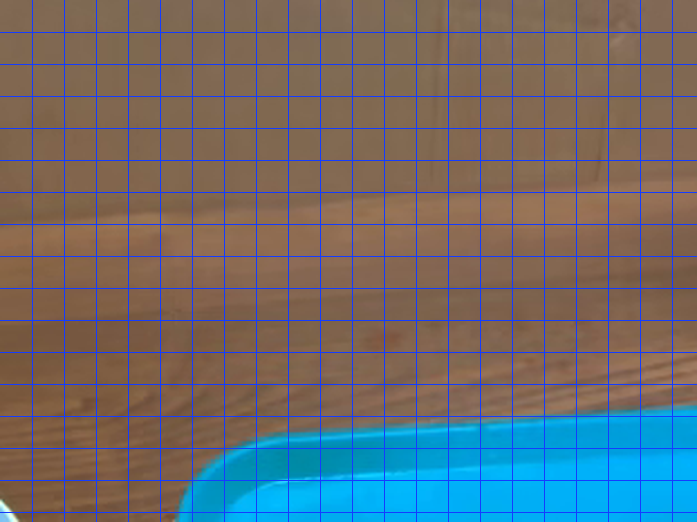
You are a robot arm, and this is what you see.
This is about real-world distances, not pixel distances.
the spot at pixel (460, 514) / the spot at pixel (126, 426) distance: 6.8 inches
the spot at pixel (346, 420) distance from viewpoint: 14.7 inches
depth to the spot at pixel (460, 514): 12.3 inches
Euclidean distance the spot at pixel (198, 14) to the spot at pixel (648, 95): 14.8 inches
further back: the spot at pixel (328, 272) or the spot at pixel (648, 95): The spot at pixel (648, 95)
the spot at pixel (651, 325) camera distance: 17.8 inches
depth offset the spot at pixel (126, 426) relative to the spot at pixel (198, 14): -7.7 inches
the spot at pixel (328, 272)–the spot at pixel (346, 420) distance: 6.4 inches
